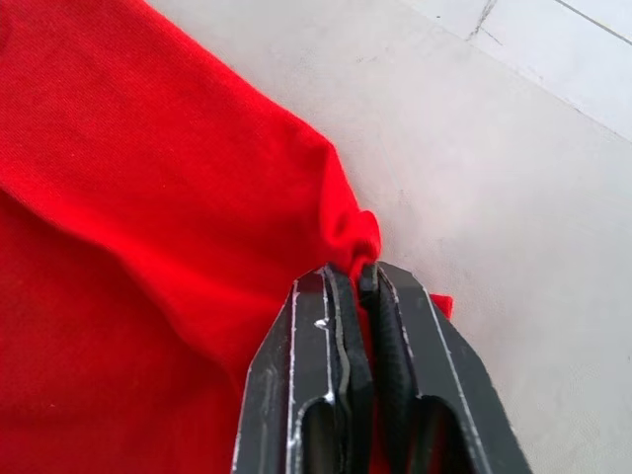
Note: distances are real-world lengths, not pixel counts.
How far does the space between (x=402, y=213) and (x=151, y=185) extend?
73 millimetres

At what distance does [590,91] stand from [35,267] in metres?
0.174

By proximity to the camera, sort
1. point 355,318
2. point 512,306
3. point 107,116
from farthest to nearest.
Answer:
point 107,116 → point 512,306 → point 355,318

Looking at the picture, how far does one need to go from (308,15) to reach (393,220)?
7.4 cm

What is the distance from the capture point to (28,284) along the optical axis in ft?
0.333

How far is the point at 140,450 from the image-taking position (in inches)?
3.49

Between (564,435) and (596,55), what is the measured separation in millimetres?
117

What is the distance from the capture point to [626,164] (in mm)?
114

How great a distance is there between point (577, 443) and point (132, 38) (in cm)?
17.2

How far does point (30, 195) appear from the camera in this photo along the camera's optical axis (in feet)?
0.361

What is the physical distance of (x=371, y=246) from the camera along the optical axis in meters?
0.103

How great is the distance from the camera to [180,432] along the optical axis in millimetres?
87

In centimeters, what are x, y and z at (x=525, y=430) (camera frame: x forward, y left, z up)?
(9.1, -5.1, -4.6)

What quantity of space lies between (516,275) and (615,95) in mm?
72

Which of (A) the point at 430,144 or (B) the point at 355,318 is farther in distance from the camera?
(A) the point at 430,144

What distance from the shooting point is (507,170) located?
0.111m

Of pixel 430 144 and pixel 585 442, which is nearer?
pixel 585 442

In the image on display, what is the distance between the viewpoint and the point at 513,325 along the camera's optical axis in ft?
0.324

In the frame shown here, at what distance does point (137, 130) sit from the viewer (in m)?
0.118

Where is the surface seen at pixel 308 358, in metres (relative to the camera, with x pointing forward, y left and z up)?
(0.062, 0.001, -0.020)

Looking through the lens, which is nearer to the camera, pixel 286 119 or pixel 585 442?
pixel 585 442

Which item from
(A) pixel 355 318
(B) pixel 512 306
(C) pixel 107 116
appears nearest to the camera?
(A) pixel 355 318

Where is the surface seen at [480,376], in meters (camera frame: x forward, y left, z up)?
(0.061, -0.026, -0.022)
